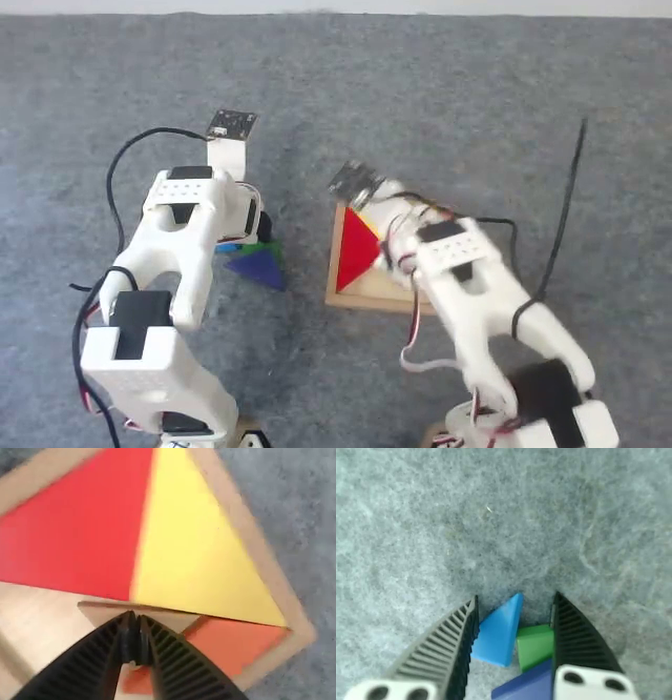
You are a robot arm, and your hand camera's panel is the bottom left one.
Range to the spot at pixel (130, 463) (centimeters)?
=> Approx. 12.2 cm
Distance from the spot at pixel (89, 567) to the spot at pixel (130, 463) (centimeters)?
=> Approx. 4.3 cm
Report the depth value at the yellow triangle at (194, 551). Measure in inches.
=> Approx. 5.2 in
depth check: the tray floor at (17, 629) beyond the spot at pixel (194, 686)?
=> Yes
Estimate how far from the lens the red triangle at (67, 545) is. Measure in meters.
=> Approx. 0.122 m
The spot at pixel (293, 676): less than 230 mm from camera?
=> Yes
